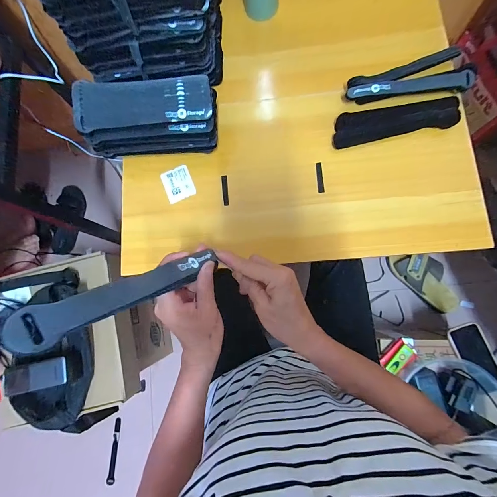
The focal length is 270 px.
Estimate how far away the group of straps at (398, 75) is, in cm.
43.9
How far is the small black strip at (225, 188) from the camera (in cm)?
45.5
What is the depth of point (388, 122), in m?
0.439
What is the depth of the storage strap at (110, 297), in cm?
22.6
